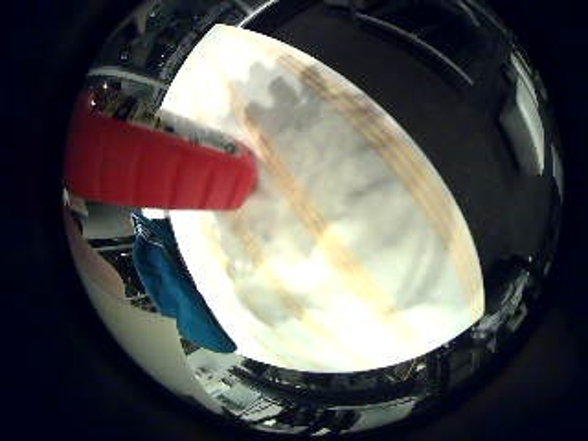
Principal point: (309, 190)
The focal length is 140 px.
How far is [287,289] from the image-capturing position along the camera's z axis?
9.6 centimetres

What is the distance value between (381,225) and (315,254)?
4.8 cm

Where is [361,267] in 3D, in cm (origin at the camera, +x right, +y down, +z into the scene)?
(3.2, 5.5, 7.8)

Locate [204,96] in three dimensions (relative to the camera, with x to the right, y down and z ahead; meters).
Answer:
(-0.170, -0.136, 0.160)

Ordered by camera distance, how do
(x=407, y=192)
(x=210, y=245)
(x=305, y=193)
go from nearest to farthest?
(x=407, y=192) → (x=305, y=193) → (x=210, y=245)

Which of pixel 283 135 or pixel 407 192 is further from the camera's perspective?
pixel 283 135

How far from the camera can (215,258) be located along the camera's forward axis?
13.2 cm

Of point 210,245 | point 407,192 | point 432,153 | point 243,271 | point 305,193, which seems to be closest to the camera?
point 407,192

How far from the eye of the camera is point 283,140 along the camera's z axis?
10.1 cm

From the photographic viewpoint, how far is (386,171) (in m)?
0.08

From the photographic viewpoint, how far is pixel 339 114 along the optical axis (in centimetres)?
8.7

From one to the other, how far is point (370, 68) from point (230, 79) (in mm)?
329

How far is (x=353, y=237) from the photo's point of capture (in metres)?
0.08

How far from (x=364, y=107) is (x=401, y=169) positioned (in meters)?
0.05

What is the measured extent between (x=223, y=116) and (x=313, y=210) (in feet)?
0.48

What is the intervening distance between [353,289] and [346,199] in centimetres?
6.5

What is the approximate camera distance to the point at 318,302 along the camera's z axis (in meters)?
0.09

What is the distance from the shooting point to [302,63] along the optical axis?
9.9 centimetres

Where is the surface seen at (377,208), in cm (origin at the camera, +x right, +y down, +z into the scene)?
(3.9, 1.6, 7.7)

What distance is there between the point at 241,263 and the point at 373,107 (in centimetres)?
17.4

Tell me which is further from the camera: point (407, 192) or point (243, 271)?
point (243, 271)

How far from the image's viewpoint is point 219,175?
3.24 inches

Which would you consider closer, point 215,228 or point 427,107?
point 215,228
